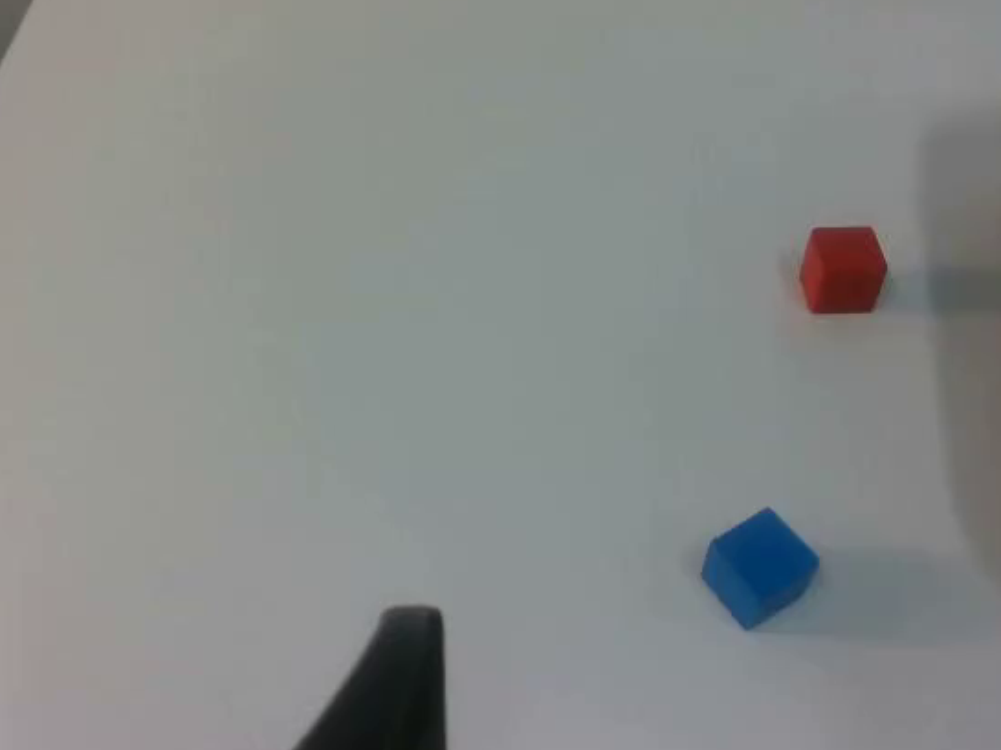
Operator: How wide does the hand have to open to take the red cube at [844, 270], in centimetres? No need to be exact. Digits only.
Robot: 4
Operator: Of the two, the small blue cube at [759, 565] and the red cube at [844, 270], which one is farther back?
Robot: red cube
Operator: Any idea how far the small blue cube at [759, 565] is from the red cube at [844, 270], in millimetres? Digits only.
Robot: 163
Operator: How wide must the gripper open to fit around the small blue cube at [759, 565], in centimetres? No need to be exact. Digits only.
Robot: 4
